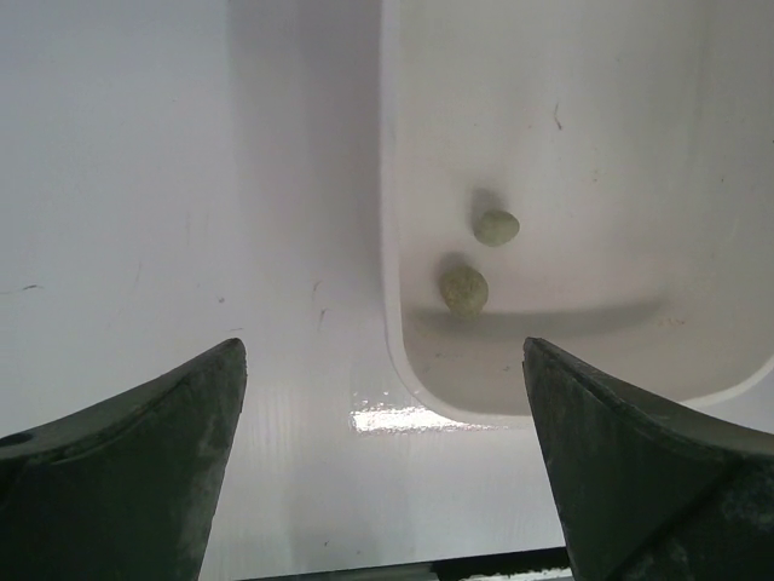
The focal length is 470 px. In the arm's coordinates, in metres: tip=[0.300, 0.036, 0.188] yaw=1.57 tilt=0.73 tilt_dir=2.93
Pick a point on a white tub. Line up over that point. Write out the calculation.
White tub: pixel (611, 121)
Going straight down, the gripper lands at: (341, 277)
Offset right in the picture ≈ 0.194 m
Offset up in the picture ≈ 0.104 m
Picture right, in the arm's axes = (cos(yaw), sin(yaw)) = (cos(1.57), sin(1.57)) = (0.001, 1.000)
Picture up, in the arm's axes = (-sin(yaw), cos(yaw)) = (-1.000, 0.001)
Move = offset right * picture right + offset up * picture up = 0.194 * (0.001, 1.000) + 0.104 * (-1.000, 0.001) = (-0.104, 0.194) m
Target = tip + move = (0.300, 0.036) + (-0.104, 0.194) = (0.196, 0.230) m
Distance to move = sqrt((-0.104)^2 + 0.194^2) = 0.220 m
Lined up already (within 0.02 m)? 0.220 >= 0.02, so no
